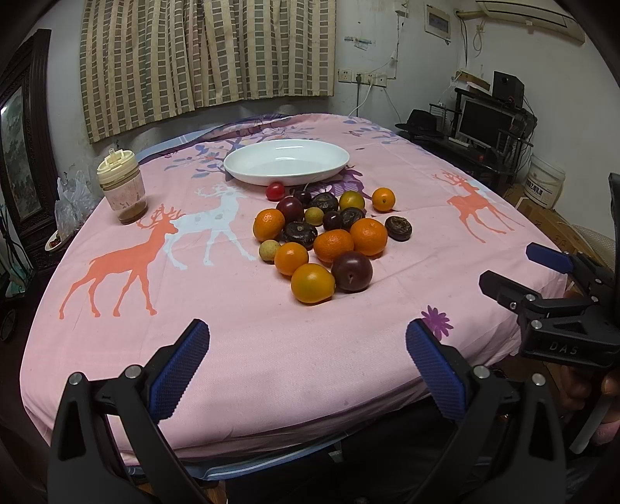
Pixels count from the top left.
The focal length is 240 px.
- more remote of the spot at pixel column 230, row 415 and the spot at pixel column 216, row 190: The spot at pixel column 216, row 190.
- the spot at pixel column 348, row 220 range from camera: 30.5 centimetres.
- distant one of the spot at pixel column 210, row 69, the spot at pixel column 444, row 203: The spot at pixel column 210, row 69.
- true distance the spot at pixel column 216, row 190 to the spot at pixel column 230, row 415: 37.3 centimetres.
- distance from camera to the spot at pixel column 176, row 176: 47.7 centimetres.
